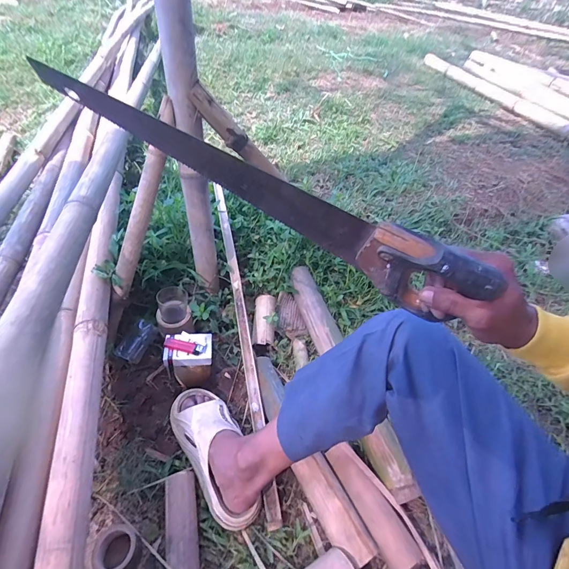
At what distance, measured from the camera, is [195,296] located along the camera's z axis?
835 millimetres

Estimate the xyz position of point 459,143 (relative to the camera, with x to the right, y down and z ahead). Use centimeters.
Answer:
(81.7, -65.5, 154.2)

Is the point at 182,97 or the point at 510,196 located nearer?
the point at 182,97

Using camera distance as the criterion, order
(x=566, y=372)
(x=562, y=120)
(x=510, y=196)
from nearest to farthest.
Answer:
(x=566, y=372)
(x=510, y=196)
(x=562, y=120)

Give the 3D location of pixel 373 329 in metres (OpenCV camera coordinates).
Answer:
(0.138, 0.069, 0.512)

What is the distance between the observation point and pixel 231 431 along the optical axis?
24.37 inches

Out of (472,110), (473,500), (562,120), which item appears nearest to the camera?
(473,500)

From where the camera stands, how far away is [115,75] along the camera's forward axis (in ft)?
5.889

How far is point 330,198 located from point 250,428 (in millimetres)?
883

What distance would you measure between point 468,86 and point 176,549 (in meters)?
2.579

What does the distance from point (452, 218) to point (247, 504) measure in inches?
43.08

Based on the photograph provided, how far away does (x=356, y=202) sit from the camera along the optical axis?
121.0 centimetres

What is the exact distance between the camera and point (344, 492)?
60.6 cm

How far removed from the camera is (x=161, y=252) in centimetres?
84.3

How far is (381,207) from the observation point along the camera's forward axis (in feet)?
3.853

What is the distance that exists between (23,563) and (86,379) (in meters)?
0.235

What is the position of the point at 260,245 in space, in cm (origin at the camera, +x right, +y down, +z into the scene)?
(-7.0, -11.5, 97.7)

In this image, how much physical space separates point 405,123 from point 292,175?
0.802m

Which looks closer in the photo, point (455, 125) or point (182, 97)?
point (182, 97)

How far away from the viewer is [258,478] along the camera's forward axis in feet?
1.860

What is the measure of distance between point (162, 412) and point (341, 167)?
3.607ft

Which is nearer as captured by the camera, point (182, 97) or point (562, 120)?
point (182, 97)

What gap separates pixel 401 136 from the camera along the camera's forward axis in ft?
5.153
